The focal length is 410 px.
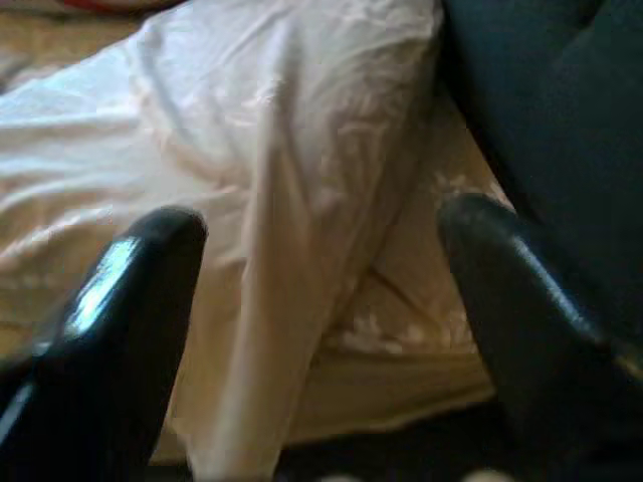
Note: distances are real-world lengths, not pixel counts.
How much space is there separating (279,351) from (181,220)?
5.64 inches

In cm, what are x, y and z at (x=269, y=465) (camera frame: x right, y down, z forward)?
(-2.5, 11.6, 20.9)

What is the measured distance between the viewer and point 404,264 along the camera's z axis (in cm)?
37.1

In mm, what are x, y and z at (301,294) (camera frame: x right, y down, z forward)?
(-10, 32, 234)

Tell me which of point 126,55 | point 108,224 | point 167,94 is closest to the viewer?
point 108,224

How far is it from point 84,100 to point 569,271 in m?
0.39

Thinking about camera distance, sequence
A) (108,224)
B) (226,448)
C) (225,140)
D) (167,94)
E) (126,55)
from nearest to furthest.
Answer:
(226,448), (108,224), (225,140), (167,94), (126,55)

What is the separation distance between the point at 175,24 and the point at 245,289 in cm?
42.3

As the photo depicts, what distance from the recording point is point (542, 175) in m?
0.38

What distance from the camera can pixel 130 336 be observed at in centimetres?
6.2

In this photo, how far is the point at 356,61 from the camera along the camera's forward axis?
381mm

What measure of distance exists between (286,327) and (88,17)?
2.610ft

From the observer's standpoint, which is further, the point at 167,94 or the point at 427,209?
the point at 427,209

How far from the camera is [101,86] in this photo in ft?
1.20

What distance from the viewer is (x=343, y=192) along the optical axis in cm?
28.5

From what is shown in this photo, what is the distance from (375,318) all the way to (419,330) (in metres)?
0.04

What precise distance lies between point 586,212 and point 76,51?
0.76 meters

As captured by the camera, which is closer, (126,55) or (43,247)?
(43,247)

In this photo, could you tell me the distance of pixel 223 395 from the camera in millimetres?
216

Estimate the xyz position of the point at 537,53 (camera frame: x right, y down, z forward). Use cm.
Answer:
(20.5, -17.5, 38.0)

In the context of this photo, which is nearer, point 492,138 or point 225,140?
point 225,140

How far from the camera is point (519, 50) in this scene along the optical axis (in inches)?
15.94

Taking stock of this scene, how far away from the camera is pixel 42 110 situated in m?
0.33
